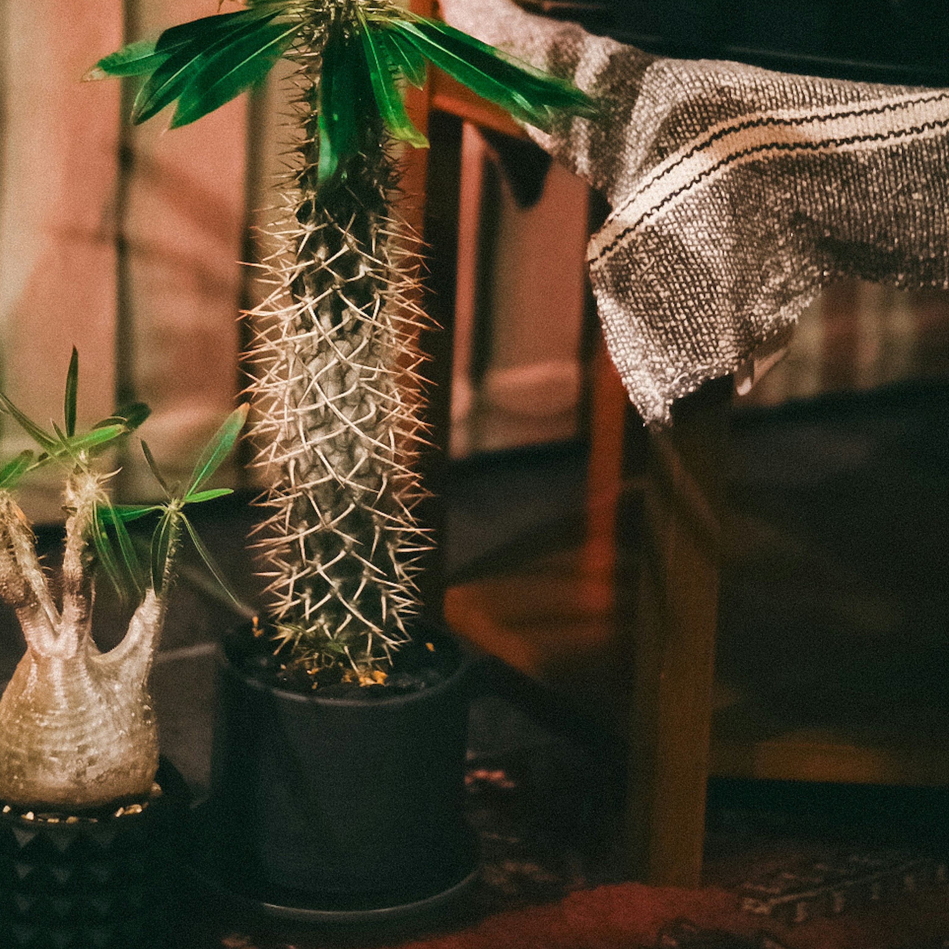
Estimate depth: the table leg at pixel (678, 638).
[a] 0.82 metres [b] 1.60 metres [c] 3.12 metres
b
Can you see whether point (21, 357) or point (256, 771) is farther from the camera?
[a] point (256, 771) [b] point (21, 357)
b
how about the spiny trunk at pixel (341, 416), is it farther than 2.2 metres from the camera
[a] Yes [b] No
b
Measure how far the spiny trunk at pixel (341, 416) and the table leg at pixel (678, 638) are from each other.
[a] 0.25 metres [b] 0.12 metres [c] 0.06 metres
a
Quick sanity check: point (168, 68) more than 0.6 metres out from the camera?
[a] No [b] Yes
b
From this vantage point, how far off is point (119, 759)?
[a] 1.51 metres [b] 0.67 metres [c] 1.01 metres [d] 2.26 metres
a
